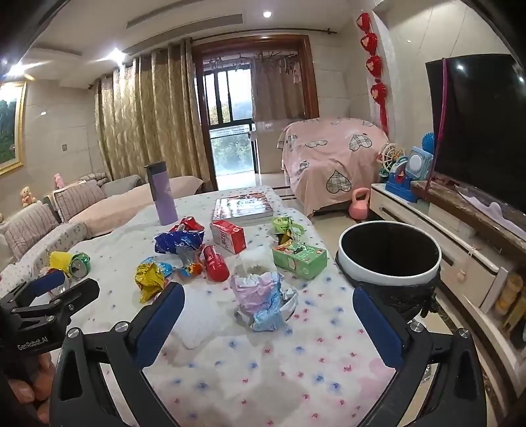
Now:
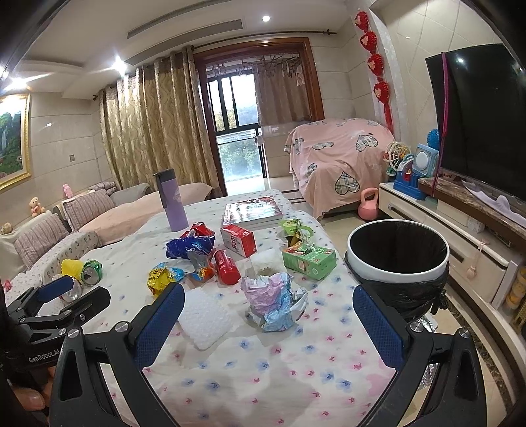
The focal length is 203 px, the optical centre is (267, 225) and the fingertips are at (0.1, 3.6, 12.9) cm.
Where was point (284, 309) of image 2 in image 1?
[274, 308]
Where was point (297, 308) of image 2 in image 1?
[287, 308]
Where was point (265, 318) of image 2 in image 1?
[254, 317]
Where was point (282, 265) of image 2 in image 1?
[272, 264]
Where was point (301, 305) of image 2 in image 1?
[291, 306]
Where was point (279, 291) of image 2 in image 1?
[269, 290]
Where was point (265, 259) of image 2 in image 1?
[255, 257]
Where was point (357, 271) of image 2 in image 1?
[348, 272]
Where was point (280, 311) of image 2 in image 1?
[269, 311]
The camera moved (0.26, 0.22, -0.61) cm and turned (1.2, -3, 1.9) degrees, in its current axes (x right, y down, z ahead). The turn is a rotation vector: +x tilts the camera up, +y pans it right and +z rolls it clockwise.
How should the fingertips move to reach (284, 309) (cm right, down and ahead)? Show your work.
In image 1: (274, 308)
Lens distortion: small
With the camera's turn undone = (274, 308) rotated by (-1.2, 3, -1.9) degrees = (288, 313)
Parallax in x = 288 − 284 = 4 px, too small to triangulate
Depth ≈ 21.4 cm
Right of the camera ≈ 1.9 cm
Down from the camera ≈ 9.4 cm
Offset = (right, down, depth) − fingertips = (1.9, 9.4, 21.4) − (0.1, 3.6, 12.9) = (1.8, 5.8, 8.5) cm
If I closed now, would that point be between the fingertips? no
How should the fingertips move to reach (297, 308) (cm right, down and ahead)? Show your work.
In image 1: (287, 308)
Lens distortion: small
With the camera's turn undone = (287, 308) rotated by (-1.2, 3, -1.9) degrees = (301, 313)
Parallax in y = 313 − 308 = 5 px, too small to triangulate
Depth ≈ 21.5 cm
Right of the camera ≈ 3.4 cm
Down from the camera ≈ 9.4 cm
Offset = (right, down, depth) − fingertips = (3.4, 9.4, 21.5) − (0.1, 3.6, 12.9) = (3.3, 5.8, 8.6) cm
If I closed now, would that point be between the fingertips? no
